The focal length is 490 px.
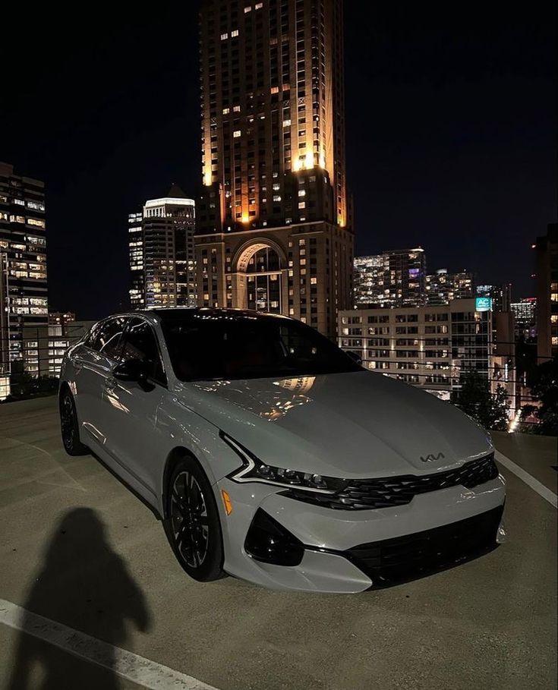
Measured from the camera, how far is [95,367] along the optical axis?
4.19m

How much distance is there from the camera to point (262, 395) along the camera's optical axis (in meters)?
2.78

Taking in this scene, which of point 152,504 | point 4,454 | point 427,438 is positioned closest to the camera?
point 427,438

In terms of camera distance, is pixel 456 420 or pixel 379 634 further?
pixel 456 420

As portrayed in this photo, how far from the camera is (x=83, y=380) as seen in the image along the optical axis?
4.39m

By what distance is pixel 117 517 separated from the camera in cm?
341

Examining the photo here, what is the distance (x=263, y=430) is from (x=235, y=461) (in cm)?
20

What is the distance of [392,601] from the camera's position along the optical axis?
2.38 m

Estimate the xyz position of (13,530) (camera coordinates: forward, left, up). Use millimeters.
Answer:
(3248, 1746, -1222)

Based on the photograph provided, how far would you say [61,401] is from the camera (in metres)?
5.00

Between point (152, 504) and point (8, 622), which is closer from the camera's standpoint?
point (8, 622)

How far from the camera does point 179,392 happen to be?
2.87 m

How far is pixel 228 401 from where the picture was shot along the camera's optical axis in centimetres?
265

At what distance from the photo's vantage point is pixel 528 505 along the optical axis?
11.8ft

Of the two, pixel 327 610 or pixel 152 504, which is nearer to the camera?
pixel 327 610

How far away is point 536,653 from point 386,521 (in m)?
0.78

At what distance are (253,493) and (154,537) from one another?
1304 millimetres

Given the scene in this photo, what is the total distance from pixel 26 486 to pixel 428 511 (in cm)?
337

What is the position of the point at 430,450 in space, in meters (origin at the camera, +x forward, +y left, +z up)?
(2.33, -0.71, -0.50)

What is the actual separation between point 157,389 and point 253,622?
1423mm

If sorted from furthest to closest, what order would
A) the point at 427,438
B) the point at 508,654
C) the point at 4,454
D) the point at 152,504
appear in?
the point at 4,454, the point at 152,504, the point at 427,438, the point at 508,654

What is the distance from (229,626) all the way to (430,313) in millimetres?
80856

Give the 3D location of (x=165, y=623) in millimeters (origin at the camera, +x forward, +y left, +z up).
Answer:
(2215, 507, -1249)
